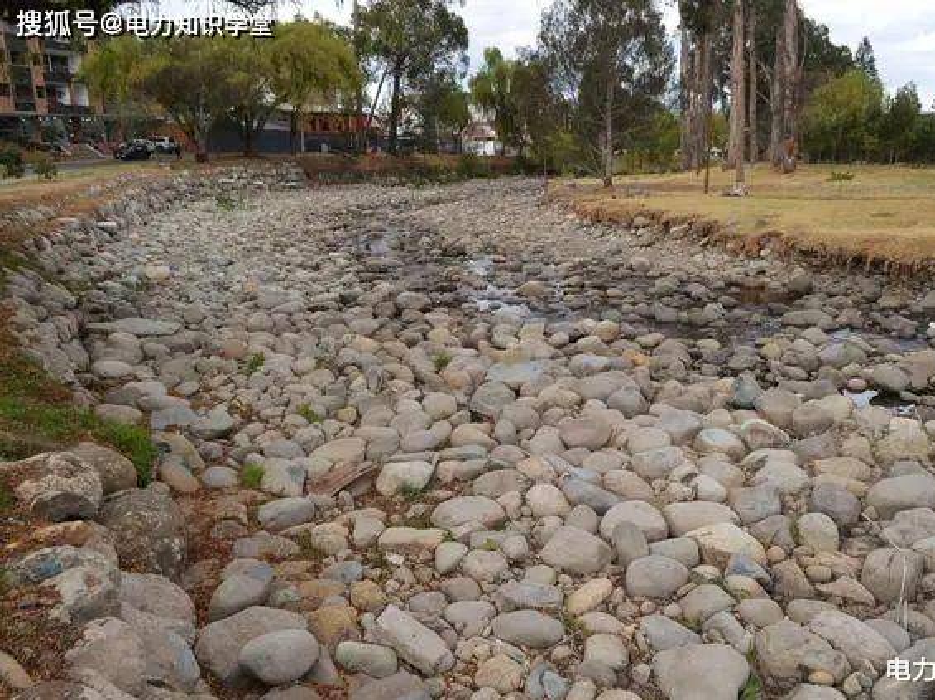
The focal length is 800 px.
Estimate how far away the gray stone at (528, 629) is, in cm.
385.7
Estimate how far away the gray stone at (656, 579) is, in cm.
423.4
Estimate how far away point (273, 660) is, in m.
3.410
